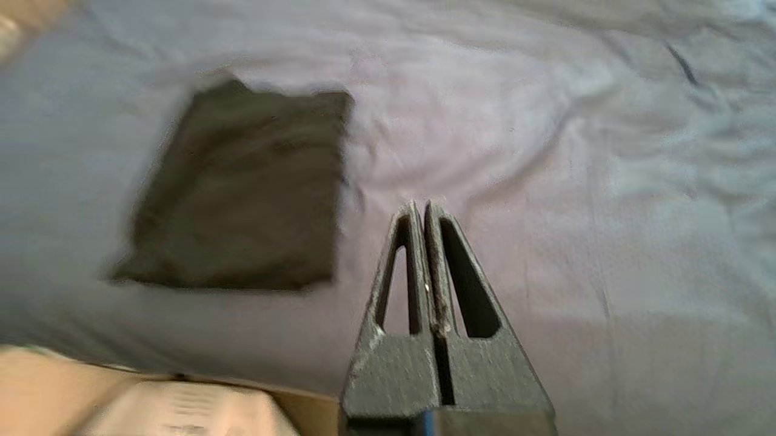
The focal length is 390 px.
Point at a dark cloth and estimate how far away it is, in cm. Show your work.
Position in the image: (235, 226)
Opposite edges: (153, 177), (337, 197)
Size in the image = √((337 − 153)² + (197 − 177)²) = 185 px
Physical size ≈ 21.3 cm
Depth = focal length × physical size / size in the image = 390 × 21.3 / 185 = 44.9 cm
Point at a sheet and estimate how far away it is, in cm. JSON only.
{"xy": [564, 115], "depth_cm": 55.9}
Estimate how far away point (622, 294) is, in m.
0.398
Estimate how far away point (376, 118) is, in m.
0.563
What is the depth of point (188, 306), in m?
0.406
